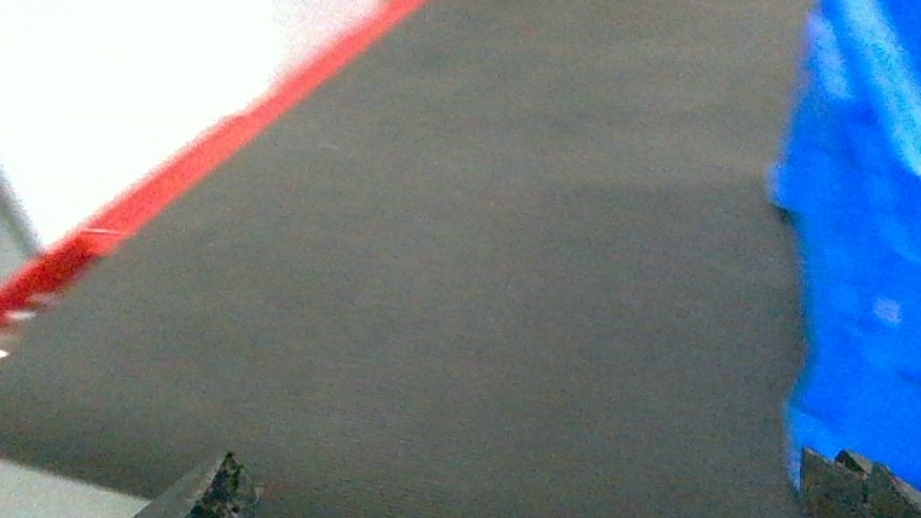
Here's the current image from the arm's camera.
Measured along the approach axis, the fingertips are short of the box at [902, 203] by 5 in.
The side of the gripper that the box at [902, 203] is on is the right.
